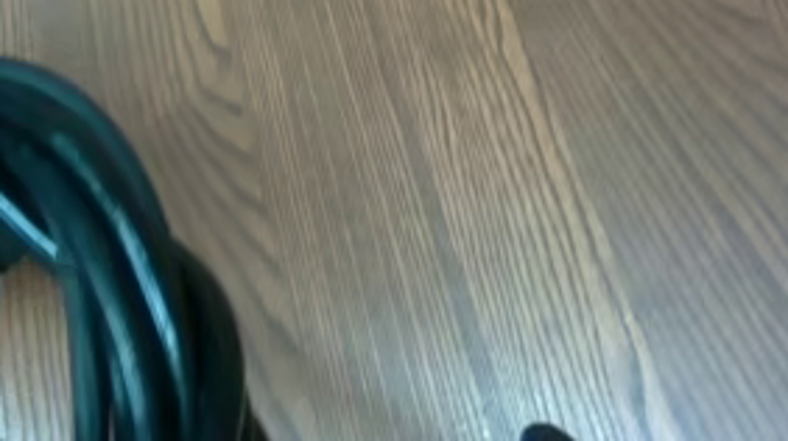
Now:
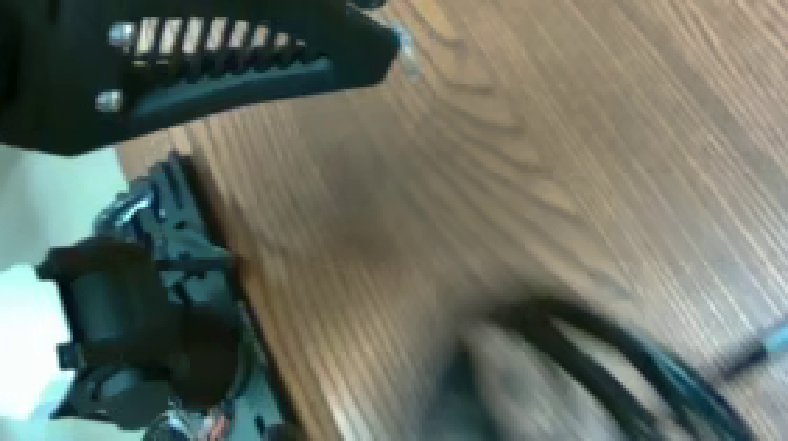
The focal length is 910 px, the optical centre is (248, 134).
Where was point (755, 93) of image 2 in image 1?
[468, 201]
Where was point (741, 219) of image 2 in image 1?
[417, 312]
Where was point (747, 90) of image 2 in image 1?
[462, 195]
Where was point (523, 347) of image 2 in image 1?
hidden
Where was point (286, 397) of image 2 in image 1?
out of view
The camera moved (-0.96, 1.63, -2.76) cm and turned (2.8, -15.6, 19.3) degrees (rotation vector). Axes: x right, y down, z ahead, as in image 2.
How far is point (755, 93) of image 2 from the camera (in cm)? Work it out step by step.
Match in image 1: (468, 201)
Lens distortion: small
Without the rotation = (468, 201) rotated by (-2.8, 15.6, -19.3) degrees = (772, 125)
Shift in y = 125 − 93 = 32 px
Pixels from centre = 125 − 134 = -9 px
Depth = (focal length × move down − pixels from centre × move ahead) / shift = (910 × 1.63 − (-9) × (-2.76)) / 32 = (1483.3 − 24.84) / 32 = 1458.46 / 32 = 45.6 cm
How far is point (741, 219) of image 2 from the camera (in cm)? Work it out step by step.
Match in image 1: (417, 312)
Lens distortion: small
Without the rotation = (417, 312) rotated by (-2.8, 15.6, -19.3) degrees = (758, 261)
Shift in y = 261 − 219 = 42 px
Pixels from centre = 261 − 134 = 127 px
Depth = (focal length × move down − pixels from centre × move ahead) / shift = (910 × 1.63 − 127 × (-2.76)) / 42 = (1483.3 − (-350.52)) / 42 = 1833.82 / 42 = 43.7 cm
